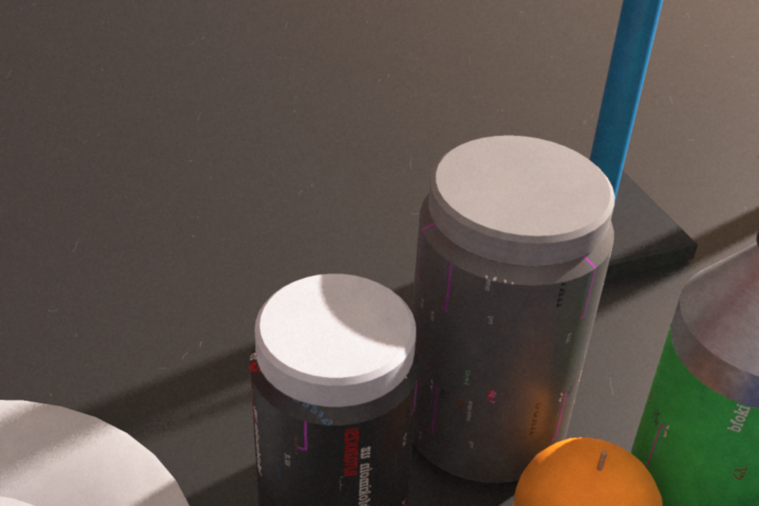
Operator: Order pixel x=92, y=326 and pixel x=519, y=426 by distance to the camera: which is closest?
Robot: Pixel x=519, y=426
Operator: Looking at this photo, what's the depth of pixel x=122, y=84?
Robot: 72.7 centimetres
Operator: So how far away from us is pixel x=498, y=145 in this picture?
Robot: 40.9 centimetres
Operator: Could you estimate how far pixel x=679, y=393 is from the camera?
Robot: 39.0 centimetres
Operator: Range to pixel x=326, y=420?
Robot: 34.9 centimetres
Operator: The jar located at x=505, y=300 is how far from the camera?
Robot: 37.6 centimetres
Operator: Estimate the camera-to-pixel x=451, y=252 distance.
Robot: 38.0 centimetres
